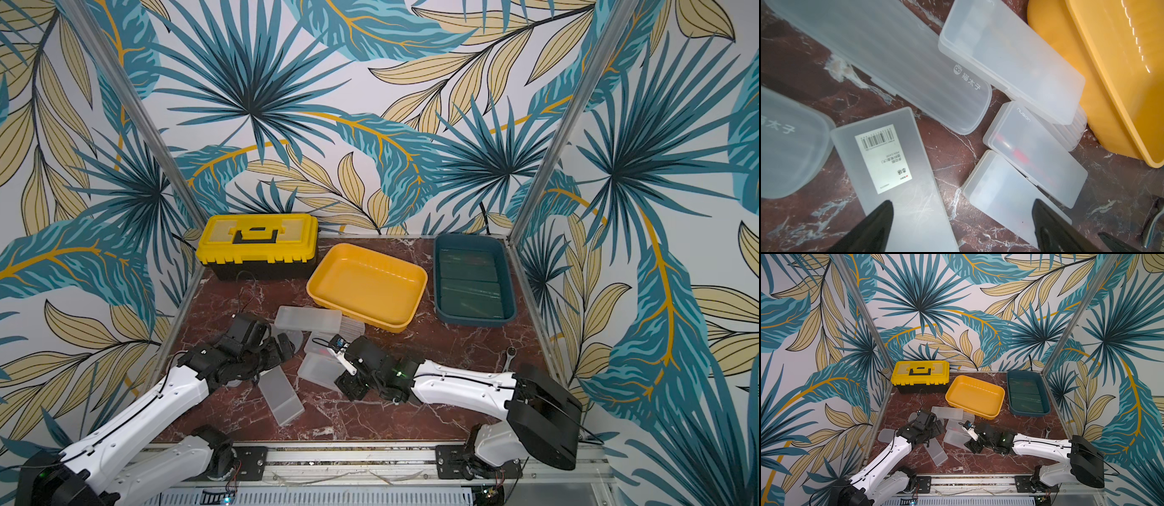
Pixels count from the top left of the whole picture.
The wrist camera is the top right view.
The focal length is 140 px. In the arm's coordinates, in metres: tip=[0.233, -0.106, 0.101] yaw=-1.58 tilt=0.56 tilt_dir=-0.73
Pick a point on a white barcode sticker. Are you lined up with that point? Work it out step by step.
White barcode sticker: pixel (891, 174)
Where the gripper would land: (934, 164)
Gap right in the image ≈ -0.047 m
Gap up in the image ≈ 0.004 m
Image right, in the arm's axes = (cos(yaw), sin(yaw)) = (cos(-1.58), sin(-1.58)) = (-0.009, -1.000)
Image up, in the arm's axes = (-sin(yaw), cos(yaw)) = (1.000, -0.009)
Move = gap right * image right + gap up * image up = -0.047 * (-0.009, -1.000) + 0.004 * (1.000, -0.009) = (0.004, 0.047) m
Goal = tip + move = (0.233, -0.106) + (0.004, 0.047) = (0.237, -0.059) m
Distance to move = sqrt(0.004^2 + 0.047^2) = 0.047 m
Lined up (within 0.02 m)? 0.047 >= 0.02, so no
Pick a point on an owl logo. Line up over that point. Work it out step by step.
Owl logo: pixel (958, 69)
Where the gripper would land: (934, 164)
Gap right in the image ≈ 0.026 m
Gap up in the image ≈ 0.107 m
Image right, in the arm's axes = (cos(yaw), sin(yaw)) = (cos(-1.58), sin(-1.58)) = (-0.009, -1.000)
Image up, in the arm's axes = (-sin(yaw), cos(yaw)) = (1.000, -0.009)
Move = gap right * image right + gap up * image up = 0.026 * (-0.009, -1.000) + 0.107 * (1.000, -0.009) = (0.107, -0.027) m
Goal = tip + move = (0.233, -0.106) + (0.107, -0.027) = (0.340, -0.133) m
Distance to move = sqrt(0.107^2 + (-0.027)^2) = 0.110 m
Lined up to begin with (within 0.02 m)? 0.110 >= 0.02, so no
